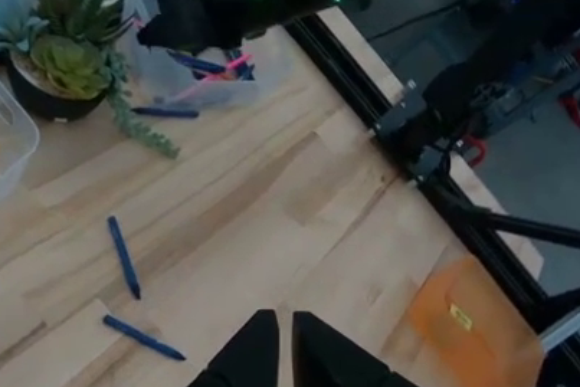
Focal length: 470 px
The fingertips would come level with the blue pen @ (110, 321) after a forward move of 29.0cm.
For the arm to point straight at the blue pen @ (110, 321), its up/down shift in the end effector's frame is 15.1cm down.
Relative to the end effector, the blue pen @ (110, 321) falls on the left.
